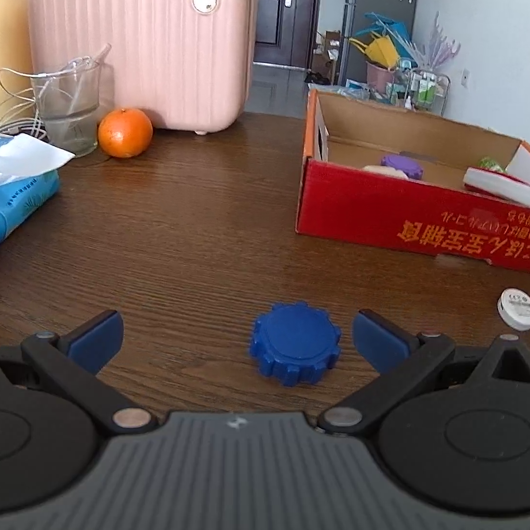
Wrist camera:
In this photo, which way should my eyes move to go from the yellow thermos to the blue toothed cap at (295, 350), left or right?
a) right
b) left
a

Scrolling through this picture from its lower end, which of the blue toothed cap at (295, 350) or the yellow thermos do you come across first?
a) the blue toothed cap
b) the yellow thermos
a

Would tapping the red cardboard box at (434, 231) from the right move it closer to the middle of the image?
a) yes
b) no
a

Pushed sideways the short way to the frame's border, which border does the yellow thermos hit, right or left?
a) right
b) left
b

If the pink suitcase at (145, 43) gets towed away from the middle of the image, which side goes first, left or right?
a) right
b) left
b

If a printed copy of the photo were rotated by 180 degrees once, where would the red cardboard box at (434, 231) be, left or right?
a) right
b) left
b

